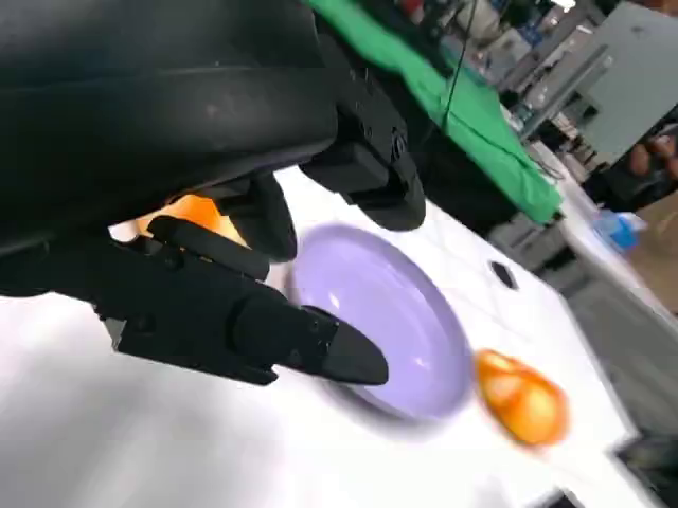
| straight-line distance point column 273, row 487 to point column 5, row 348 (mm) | 150 |
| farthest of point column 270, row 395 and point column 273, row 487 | point column 270, row 395 |
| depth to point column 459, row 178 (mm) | 825 |
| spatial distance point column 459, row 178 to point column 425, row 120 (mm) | 138 |
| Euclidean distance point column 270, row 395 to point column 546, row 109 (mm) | 1325 |
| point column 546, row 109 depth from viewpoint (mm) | 1273 |
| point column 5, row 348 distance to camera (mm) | 193 |
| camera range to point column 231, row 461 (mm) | 222 |
